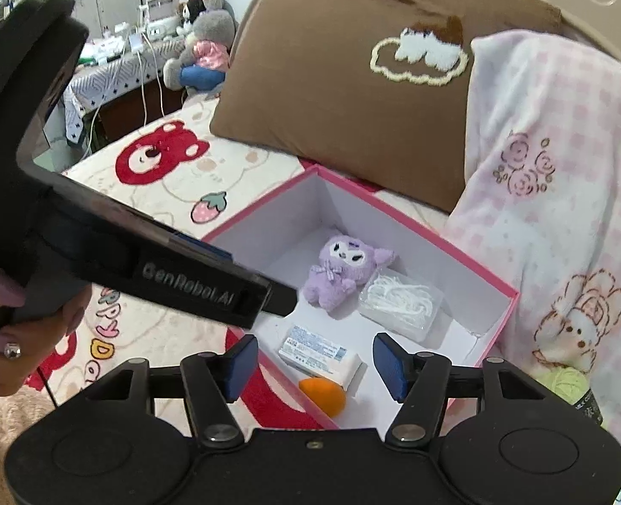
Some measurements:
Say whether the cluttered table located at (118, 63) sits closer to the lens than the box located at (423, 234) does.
No.
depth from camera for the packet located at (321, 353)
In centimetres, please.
I'd say 32.8 centimetres.
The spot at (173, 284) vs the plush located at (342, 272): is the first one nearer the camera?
Yes.
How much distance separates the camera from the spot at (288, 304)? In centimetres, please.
I'd estimate 17.1 centimetres.
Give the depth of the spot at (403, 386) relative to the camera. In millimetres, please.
Roughly 94 millimetres from the viewpoint.
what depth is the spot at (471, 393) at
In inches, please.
Roughly 3.3 inches from the viewpoint.
